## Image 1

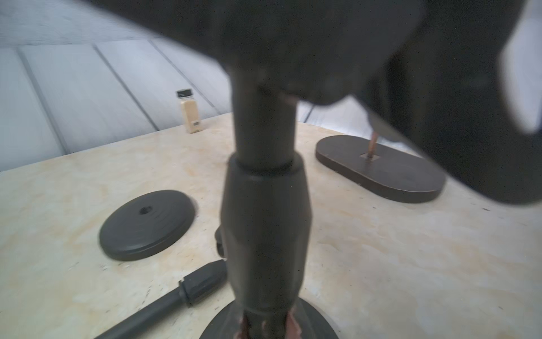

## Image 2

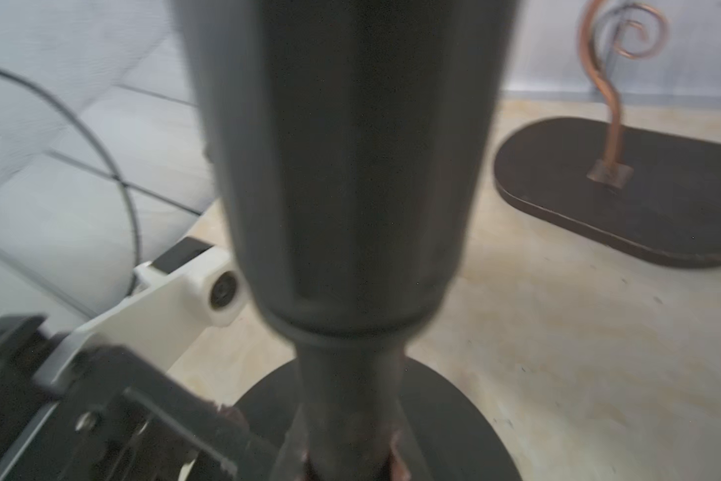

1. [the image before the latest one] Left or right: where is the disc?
Left.
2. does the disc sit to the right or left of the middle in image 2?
Right.
